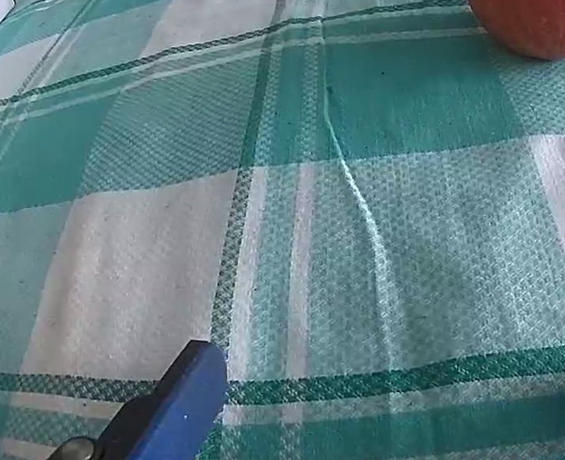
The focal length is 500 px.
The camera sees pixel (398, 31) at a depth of 20.6 centimetres.
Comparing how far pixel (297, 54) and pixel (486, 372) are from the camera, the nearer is pixel (486, 372).
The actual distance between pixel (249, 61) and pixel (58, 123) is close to 10.9 centimetres.
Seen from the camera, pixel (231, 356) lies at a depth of 13.2 centimetres.
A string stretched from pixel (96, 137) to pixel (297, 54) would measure 10.0 centimetres.
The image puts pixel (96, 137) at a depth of 22.0 centimetres.
